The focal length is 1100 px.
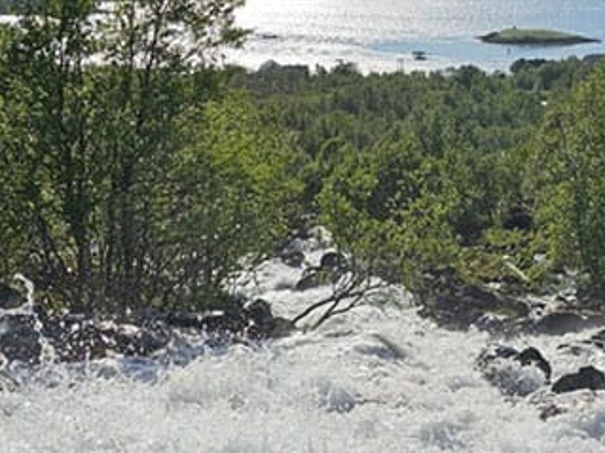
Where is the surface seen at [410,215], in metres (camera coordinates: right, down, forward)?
(3.83, -0.40, 38.35)

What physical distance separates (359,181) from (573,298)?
2251 centimetres

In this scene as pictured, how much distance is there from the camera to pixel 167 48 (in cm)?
3264

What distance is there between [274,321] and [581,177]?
27248 millimetres

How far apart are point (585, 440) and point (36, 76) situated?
18.8m

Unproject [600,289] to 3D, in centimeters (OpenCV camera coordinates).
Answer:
(1477, 311, 5321)

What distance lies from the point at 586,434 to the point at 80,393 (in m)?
9.64

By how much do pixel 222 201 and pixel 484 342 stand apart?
9.14 metres

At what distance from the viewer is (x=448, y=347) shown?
30.9 meters

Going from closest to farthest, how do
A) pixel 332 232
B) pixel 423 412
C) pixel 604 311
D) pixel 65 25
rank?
pixel 423 412 → pixel 65 25 → pixel 332 232 → pixel 604 311

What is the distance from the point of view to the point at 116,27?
3204 centimetres

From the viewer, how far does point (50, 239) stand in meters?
32.8

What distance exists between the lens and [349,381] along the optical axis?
23.9m

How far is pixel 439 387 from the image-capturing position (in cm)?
2451

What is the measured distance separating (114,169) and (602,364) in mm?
14732

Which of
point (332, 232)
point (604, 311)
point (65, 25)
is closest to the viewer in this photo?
point (65, 25)

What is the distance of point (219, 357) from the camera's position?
2547cm

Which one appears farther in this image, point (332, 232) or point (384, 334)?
point (332, 232)

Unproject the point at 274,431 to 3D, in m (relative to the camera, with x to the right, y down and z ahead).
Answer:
(-0.45, 3.56, 19.39)

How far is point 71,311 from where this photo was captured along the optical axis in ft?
104

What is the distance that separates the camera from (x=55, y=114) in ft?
103
